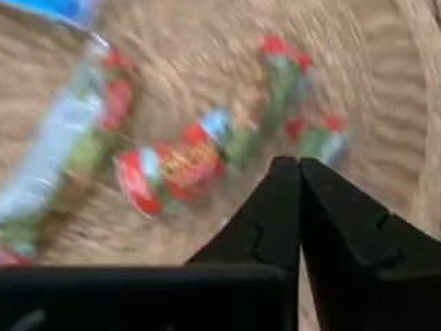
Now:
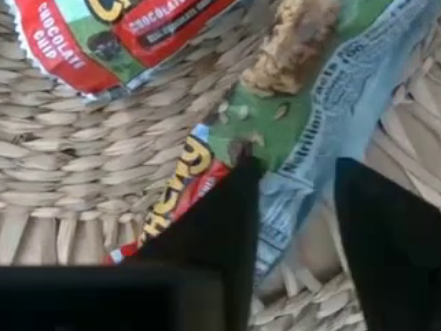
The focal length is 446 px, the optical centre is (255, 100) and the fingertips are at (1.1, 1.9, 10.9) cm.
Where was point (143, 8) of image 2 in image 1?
[181, 173]
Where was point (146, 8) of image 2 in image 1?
[183, 174]
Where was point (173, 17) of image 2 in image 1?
[195, 180]
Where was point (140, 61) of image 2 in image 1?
[175, 198]
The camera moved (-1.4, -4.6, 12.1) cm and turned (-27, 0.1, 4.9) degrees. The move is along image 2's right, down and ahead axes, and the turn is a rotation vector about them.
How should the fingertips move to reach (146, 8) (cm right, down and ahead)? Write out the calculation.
Match in image 1: (183, 174)
Lens distortion: small
Without the rotation = (183, 174) rotated by (27, -0.1, -4.9) degrees = (177, -35)
Disparity in y = -35 − 8 = -43 px
Pixels from centre = -35 − 100 = -135 px
Depth = (focal length × move down − pixels from centre × move ahead) ÷ disparity = (446 × (-4.6) − (-135) × 12.1) ÷ (-43) = (-2051.6 − (-1633.5)) ÷ (-43) = -418.1 ÷ (-43) = 9.7 cm
Right of the camera = (x − centre x) × depth ÷ focal length = (146 − 255) × 9.7 ÷ 446 = -2.4 cm
Down from the camera = (y − centre y) × depth ÷ focal length = (8 − 100) × 9.7 ÷ 446 = -2.0 cm
From the fingertips = (right, down, depth) − fingertips = (-2.4, -2.0, 9.7) − (1.1, 1.9, 10.9) = (-3.5, -3.9, -1.2) cm
Between the fingers? no
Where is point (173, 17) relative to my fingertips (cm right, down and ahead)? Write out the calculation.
Match in image 1: (195, 180)
Lens distortion: small
Without the rotation = (195, 180) rotated by (27, -0.1, -4.9) degrees = (191, -29)
Disparity in y = -29 − 17 = -46 px
Pixels from centre = -29 − 100 = -129 px
Depth = (focal length × move down − pixels from centre × move ahead) ÷ disparity = (446 × (-4.6) − (-129) × 12.1) ÷ (-46) = (-2051.6 − (-1560.9)) ÷ (-46) = -490.7 ÷ (-46) = 10.7 cm
Right of the camera = (x − centre x) × depth ÷ focal length = (173 − 255) × 10.7 ÷ 446 = -2.0 cm
Down from the camera = (y − centre y) × depth ÷ focal length = (17 − 100) × 10.7 ÷ 446 = -2.0 cm
From the fingertips = (right, down, depth) − fingertips = (-2.0, -2.0, 10.7) − (1.1, 1.9, 10.9) = (-3.1, -3.9, -0.2) cm
Between the fingers? no
